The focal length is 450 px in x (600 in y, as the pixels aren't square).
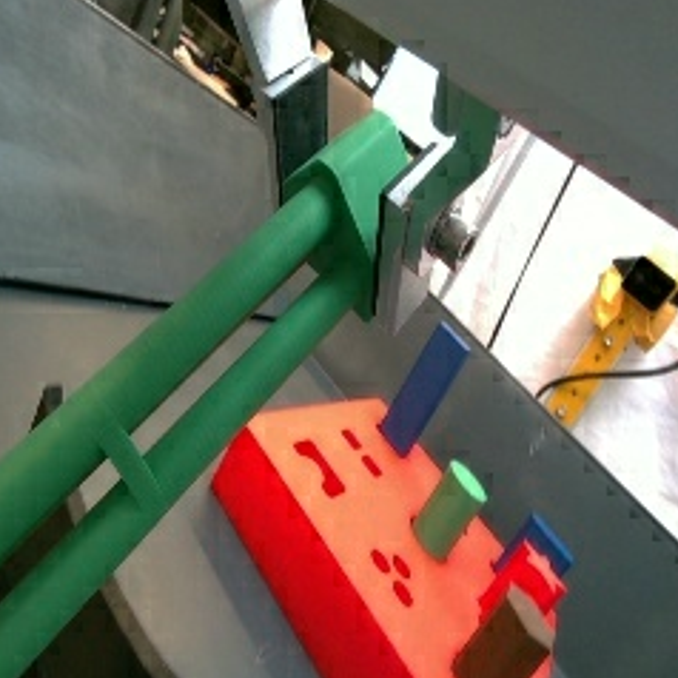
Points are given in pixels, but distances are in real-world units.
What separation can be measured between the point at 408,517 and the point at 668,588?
0.286 m

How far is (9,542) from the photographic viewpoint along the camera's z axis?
86mm

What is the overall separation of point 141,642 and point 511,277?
57.4cm

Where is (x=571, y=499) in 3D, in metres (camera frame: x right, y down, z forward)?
(0.248, 0.129, 0.481)

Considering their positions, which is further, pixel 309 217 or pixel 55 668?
pixel 55 668

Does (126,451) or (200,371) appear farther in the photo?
(200,371)

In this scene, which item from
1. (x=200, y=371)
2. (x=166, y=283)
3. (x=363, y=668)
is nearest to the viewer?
(x=363, y=668)

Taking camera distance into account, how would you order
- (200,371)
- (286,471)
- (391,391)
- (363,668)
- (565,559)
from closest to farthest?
(363,668)
(286,471)
(565,559)
(200,371)
(391,391)

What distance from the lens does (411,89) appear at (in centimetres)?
209.0

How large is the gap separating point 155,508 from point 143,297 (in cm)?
35.5

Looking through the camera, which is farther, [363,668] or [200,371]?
[200,371]

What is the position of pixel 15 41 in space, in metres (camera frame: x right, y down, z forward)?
(-0.255, -0.176, 0.338)

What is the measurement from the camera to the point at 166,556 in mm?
257

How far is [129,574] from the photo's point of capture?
235 millimetres

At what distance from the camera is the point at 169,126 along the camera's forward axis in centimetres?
47.1

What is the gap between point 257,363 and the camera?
112 mm

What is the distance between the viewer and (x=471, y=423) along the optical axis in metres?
0.527

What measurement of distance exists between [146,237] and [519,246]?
477mm

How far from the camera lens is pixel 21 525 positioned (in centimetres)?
8.7

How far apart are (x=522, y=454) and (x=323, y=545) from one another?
0.317 m

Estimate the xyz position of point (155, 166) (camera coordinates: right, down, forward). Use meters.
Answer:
(-0.188, -0.132, 0.446)

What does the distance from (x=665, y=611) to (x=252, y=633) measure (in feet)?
1.355

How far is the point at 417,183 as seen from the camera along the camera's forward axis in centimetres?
10.7
